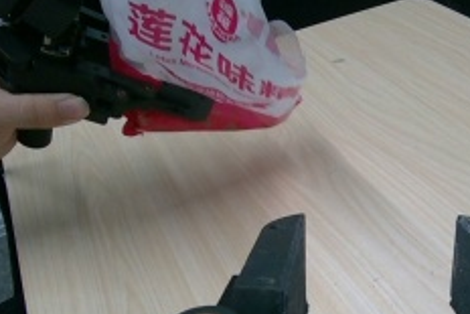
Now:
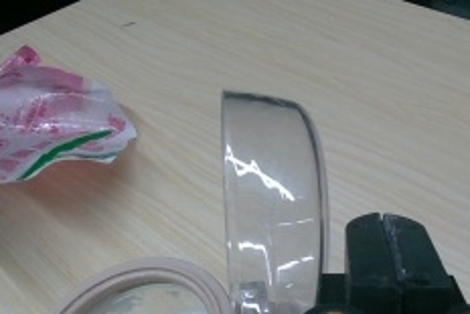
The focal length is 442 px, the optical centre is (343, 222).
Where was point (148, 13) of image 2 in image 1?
[358, 53]
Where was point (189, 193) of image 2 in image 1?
[384, 246]
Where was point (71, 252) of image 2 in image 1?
hidden
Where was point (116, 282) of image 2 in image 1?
out of view
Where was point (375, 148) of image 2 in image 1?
out of view
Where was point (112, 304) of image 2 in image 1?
out of view
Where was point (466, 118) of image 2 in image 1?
out of view
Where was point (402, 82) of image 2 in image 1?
out of view
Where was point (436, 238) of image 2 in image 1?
out of view
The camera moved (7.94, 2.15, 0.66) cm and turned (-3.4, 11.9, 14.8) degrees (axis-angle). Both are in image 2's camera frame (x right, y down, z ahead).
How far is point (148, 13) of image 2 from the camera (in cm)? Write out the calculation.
Same point in image 1: (358, 53)
Lens distortion: small
Without the rotation = (358, 53) rotated by (3.4, -11.9, -14.8) degrees = (216, 32)
Parallax in x = 216 - 148 = 68 px
Pixels from centre = 216 - 343 = -127 px
Depth = (focal length * move right - pixels from centre * move ahead) / parallax = (442 * 7.94 - (-127) * 0.66) / 68 = (3509.48 - (-83.82)) / 68 = 3593.3 / 68 = 52.8 cm
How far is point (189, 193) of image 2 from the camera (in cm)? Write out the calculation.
Same point in image 1: (384, 246)
Lens distortion: small
Without the rotation = (384, 246) rotated by (3.4, -11.9, -14.8) degrees = (294, 221)
Parallax in x = 294 - 189 = 105 px
Pixels from centre = 294 - 343 = -49 px
Depth = (focal length * move right - pixels from centre * move ahead) / parallax = (442 * 7.94 - (-49) * 0.66) / 105 = (3509.48 - (-32.34)) / 105 = 3541.82 / 105 = 33.7 cm
